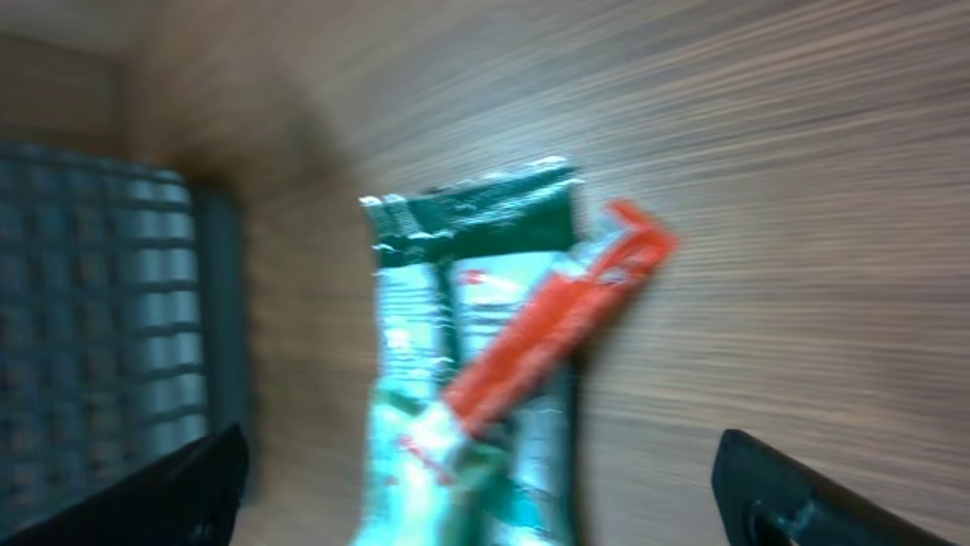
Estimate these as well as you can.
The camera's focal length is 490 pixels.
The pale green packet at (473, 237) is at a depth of 0.259 meters.
